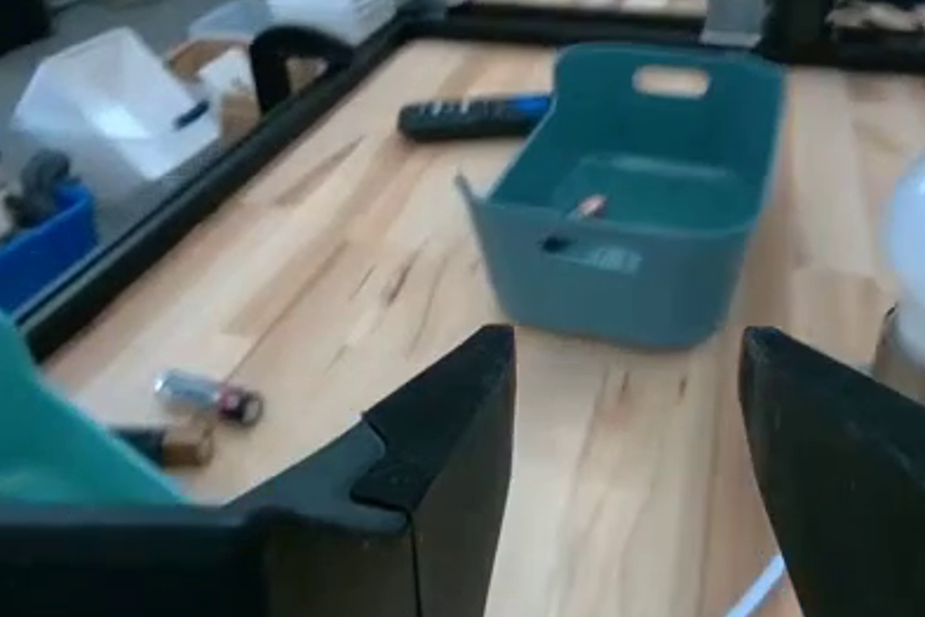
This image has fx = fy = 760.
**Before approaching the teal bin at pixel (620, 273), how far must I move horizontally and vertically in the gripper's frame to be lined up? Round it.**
right 1 centimeter, down 8 centimeters

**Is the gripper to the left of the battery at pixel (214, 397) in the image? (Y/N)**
N

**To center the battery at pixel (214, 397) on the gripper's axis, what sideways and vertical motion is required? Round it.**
left 17 centimeters; down 13 centimeters

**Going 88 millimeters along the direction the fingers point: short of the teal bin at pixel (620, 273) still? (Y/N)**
Y

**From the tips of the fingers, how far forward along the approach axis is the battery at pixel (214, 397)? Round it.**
19 centimeters

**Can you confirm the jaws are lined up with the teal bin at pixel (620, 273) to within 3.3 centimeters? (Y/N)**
N

